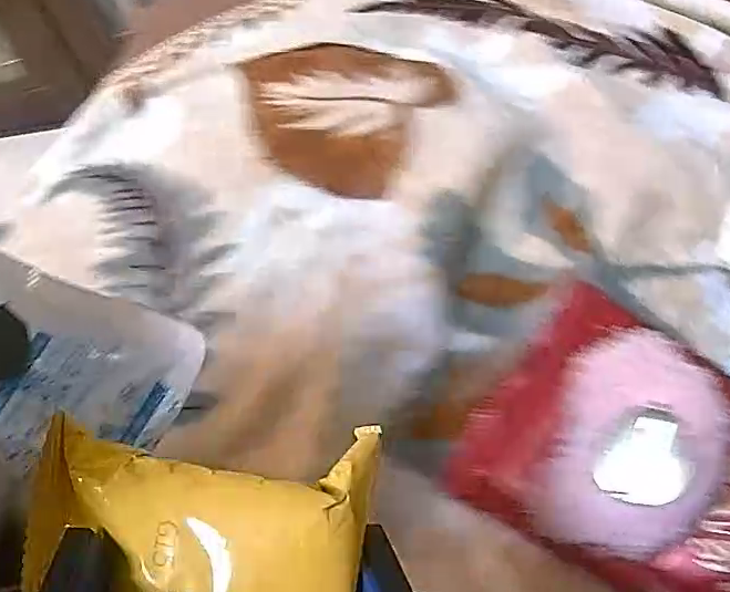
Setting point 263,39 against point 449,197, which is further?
point 263,39

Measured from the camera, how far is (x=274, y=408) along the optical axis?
0.242 metres

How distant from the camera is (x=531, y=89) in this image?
33.2 cm

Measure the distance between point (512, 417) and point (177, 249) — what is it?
0.595 feet

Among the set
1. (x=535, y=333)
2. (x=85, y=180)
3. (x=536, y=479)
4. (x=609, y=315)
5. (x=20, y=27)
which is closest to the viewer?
(x=536, y=479)

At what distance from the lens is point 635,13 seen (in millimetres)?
347

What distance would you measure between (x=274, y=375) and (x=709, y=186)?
0.194m

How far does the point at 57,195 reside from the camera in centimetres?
37.9

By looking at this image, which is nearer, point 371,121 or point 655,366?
point 655,366

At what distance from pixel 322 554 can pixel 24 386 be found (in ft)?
0.280

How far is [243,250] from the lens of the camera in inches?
11.97

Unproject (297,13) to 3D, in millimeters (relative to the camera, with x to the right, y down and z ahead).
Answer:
(-38, -191, 432)

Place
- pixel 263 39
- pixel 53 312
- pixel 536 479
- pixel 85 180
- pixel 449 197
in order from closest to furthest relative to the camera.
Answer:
1. pixel 53 312
2. pixel 536 479
3. pixel 449 197
4. pixel 85 180
5. pixel 263 39

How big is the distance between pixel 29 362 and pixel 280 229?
0.175 m

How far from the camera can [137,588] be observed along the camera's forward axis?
105mm

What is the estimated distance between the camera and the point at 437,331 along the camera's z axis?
24.4 cm

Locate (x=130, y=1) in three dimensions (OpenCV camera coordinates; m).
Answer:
(-0.409, -0.563, 1.139)

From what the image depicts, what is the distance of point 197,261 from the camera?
307 mm

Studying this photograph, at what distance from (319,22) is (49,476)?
36.8 centimetres

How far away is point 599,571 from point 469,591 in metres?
0.041

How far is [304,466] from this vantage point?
0.215 m

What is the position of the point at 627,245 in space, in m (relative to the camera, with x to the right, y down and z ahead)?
(0.101, -0.021, 0.247)

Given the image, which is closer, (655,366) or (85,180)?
(655,366)
